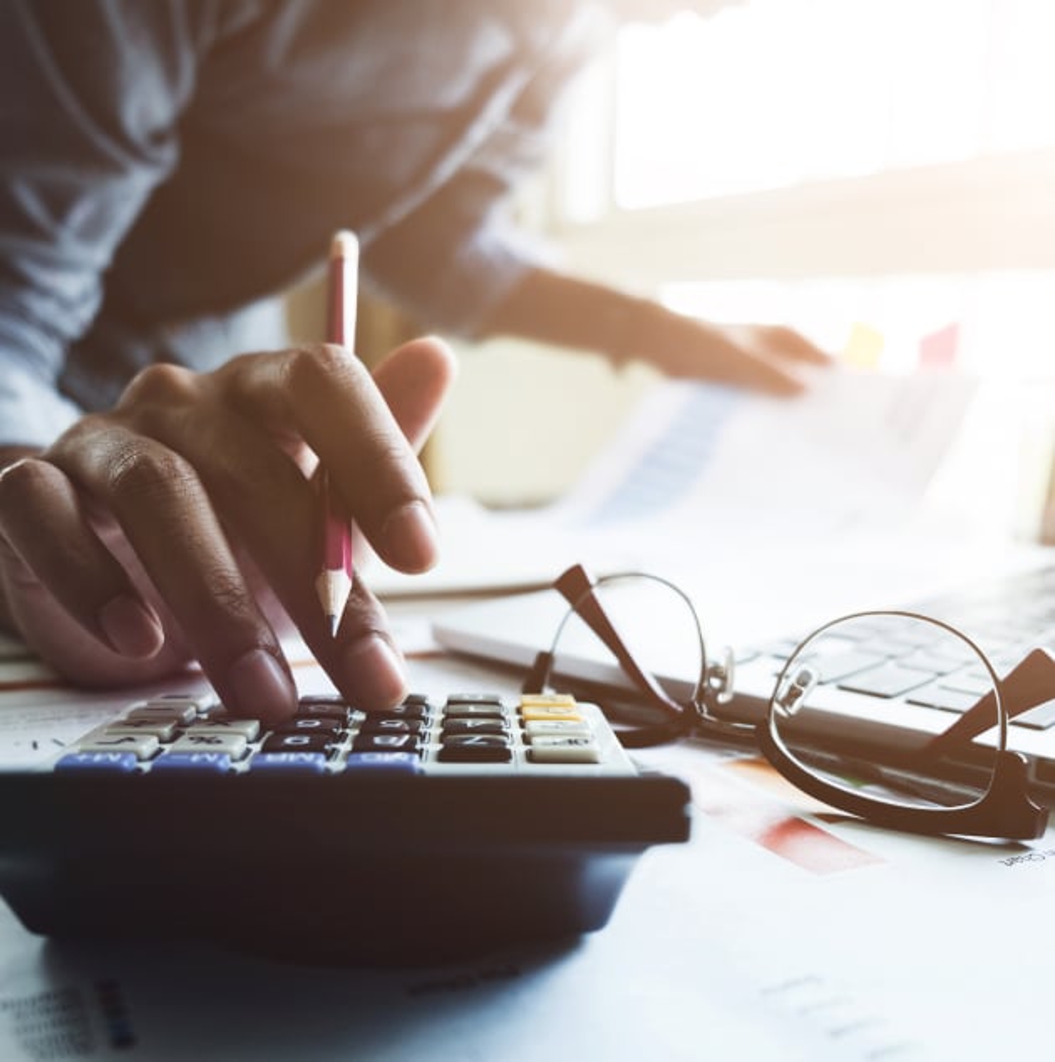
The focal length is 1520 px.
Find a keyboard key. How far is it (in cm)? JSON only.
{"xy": [886, 680], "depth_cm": 36.9}
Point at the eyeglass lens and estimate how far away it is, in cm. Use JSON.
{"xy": [886, 711], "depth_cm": 35.1}
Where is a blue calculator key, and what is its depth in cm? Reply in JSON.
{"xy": [99, 761], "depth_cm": 25.8}
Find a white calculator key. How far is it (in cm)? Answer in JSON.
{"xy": [136, 727], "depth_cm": 28.6}
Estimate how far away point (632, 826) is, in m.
0.247
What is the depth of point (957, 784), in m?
0.332
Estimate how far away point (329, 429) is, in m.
0.352
